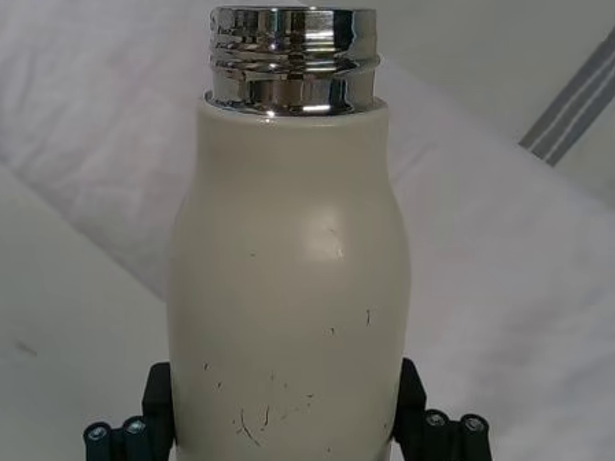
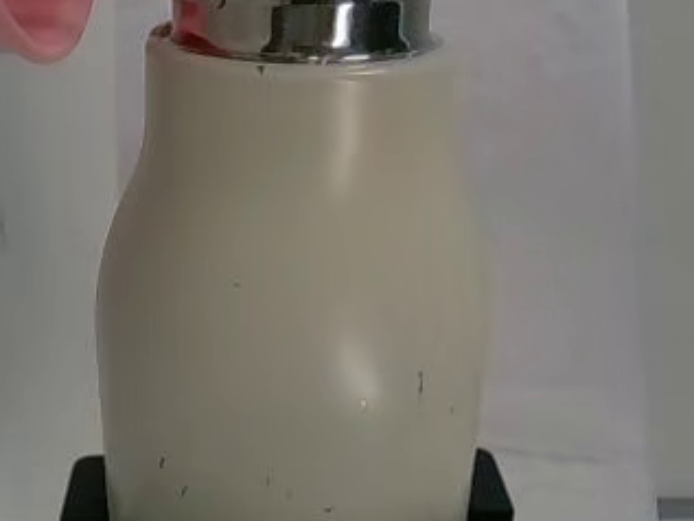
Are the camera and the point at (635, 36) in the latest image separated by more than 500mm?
yes
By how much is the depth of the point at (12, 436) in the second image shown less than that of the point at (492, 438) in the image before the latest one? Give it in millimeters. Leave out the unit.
222
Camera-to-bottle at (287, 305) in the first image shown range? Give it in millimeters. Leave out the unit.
121
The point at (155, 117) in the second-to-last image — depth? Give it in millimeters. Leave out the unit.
561
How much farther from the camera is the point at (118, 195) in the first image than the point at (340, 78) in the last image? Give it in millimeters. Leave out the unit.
471
